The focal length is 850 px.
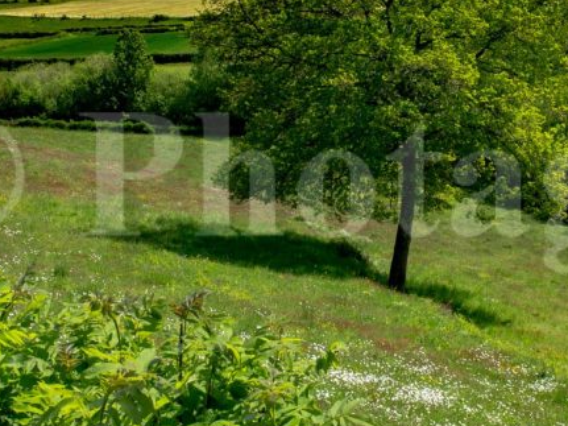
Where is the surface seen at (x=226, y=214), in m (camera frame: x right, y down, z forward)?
(-2.70, 0.03, 41.42)

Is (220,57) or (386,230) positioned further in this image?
(386,230)

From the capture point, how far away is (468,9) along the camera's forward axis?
3029 centimetres

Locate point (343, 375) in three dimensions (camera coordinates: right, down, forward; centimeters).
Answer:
(121, 322, 1709)

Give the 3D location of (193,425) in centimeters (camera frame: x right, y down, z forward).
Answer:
(-43, 103, 429)

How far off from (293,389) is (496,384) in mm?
16089

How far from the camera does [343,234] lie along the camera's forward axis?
3997cm

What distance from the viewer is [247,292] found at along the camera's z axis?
81.0 ft

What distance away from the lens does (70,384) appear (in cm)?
465

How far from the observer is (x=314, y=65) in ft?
103

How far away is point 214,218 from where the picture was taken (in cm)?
3885

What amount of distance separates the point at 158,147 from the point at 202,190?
1836 cm

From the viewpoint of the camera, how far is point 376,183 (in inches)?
1230

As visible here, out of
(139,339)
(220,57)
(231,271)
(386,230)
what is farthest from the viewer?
(386,230)

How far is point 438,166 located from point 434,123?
87.4 inches

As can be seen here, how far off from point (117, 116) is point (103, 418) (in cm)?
7435

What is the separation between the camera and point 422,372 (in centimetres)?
1895

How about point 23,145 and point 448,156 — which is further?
point 23,145

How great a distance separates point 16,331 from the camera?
4.91 meters

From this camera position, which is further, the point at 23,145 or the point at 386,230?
the point at 23,145

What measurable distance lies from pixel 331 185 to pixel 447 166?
438cm

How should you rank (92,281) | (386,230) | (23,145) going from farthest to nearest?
(23,145), (386,230), (92,281)

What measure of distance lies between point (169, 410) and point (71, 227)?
2789cm
